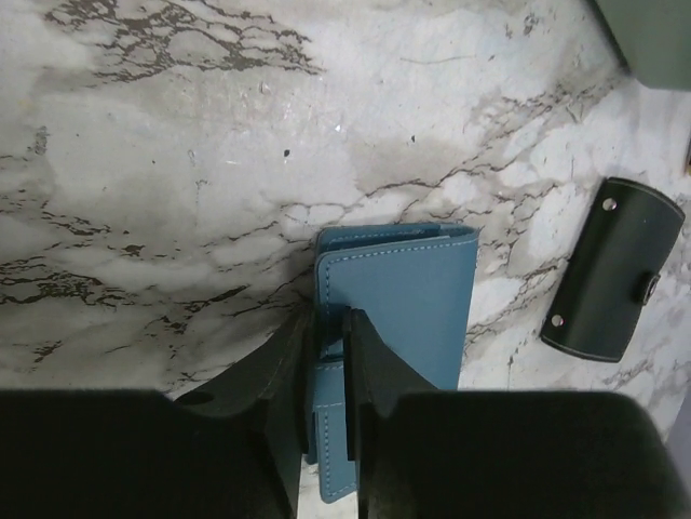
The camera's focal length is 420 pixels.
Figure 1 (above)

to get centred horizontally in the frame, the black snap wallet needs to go left.
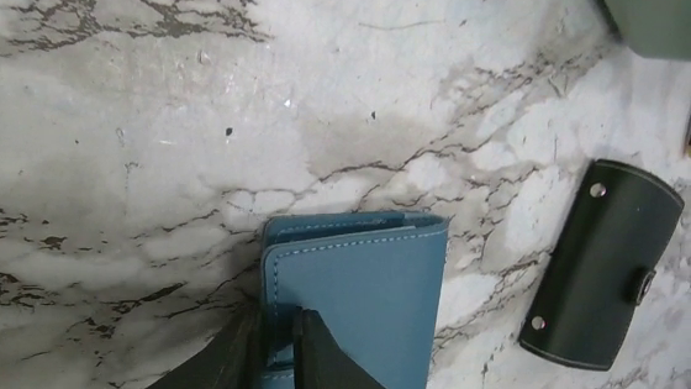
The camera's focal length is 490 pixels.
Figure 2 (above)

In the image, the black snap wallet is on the right.
